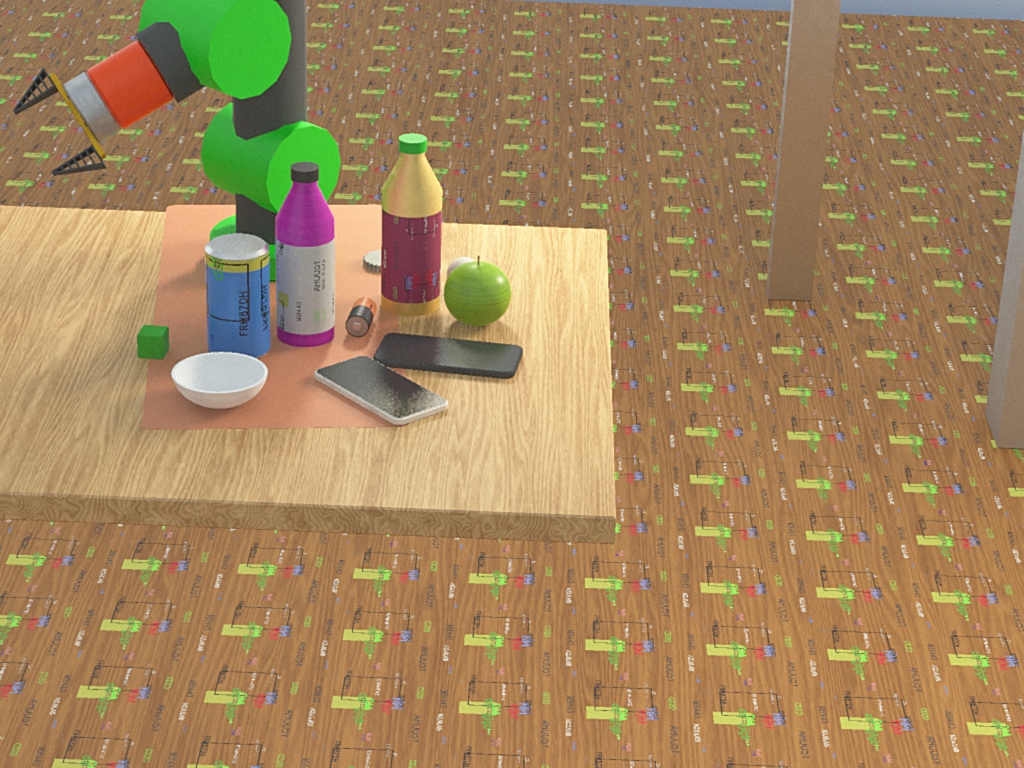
Q1. Along the viewing direction, how far away is the bottle at (411, 233)? I need it in feet. Reply in plain English.
A1. The depth of the bottle at (411, 233) is 8.2 feet.

Q2. Measure the straight-line distance from the bottle at (411, 233) to the bowl at (219, 379). I need it in feet. Reply in plain English.
A2. The real-world distance between the bottle at (411, 233) and the bowl at (219, 379) is approximately 0.9 feet.

Q3. Depth estimate for the spot at (889, 280), please. I need it in feet. Reply in plain English.
A3. The spot at (889, 280) sits 16.8 feet from the camera.

Q4. The can at (238, 295) — depth? I need it in feet. Reply in plain English.
A4. The depth of the can at (238, 295) is 7.8 feet.

Q5. Camera distance of the bowl at (219, 379)? I need it in feet. Reply in plain English.
A5. The estimated depth of the bowl at (219, 379) from the camera is 7.8 feet.

